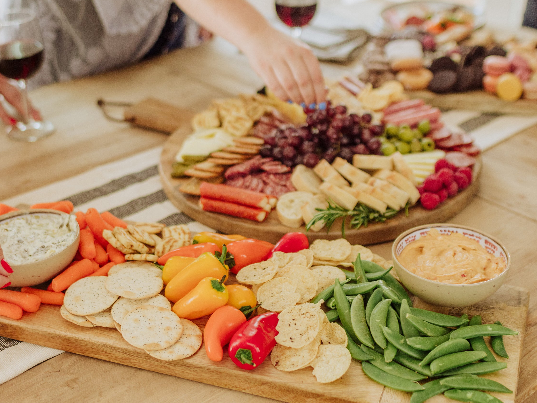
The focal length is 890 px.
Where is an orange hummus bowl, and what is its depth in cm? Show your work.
Pixel: (447, 288)
Edge pixels: (392, 261), (506, 275)
Size in the image = sqrt((506 - 392)^2 + (275 - 261)^2) = 115 px
True size: about 12.2 cm
Distance from the camera = focal length * true size / size in the image = 890 * 12.2 / 115 = 94.4 cm
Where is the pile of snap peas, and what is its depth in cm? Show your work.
Pixel: (415, 340)
Edge pixels: (323, 290), (511, 392)
Size in the image = sqrt((511 - 323)^2 + (392 - 290)^2) = 214 px
True size: about 22.0 cm
Distance from the camera = focal length * true size / size in the image = 890 * 22.0 / 214 = 91.5 cm
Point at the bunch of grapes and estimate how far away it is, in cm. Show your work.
Pixel: (323, 137)
Edge pixels: (260, 149), (383, 129)
Size in the image = sqrt((383 - 260)^2 + (149 - 129)^2) = 125 px
True size: about 17.7 cm
Distance from the camera = focal length * true size / size in the image = 890 * 17.7 / 125 = 126.0 cm
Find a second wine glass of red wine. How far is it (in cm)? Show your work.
Pixel: (20, 65)
Edge pixels: (12, 8), (30, 141)
Size in the image = sqrt((30 - 12)^2 + (141 - 8)^2) = 134 px
True size: about 19.9 cm
Distance from the camera = focal length * true size / size in the image = 890 * 19.9 / 134 = 132.2 cm
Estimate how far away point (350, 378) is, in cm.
89.5
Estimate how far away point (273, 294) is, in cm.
98.2
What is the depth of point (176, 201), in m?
1.23
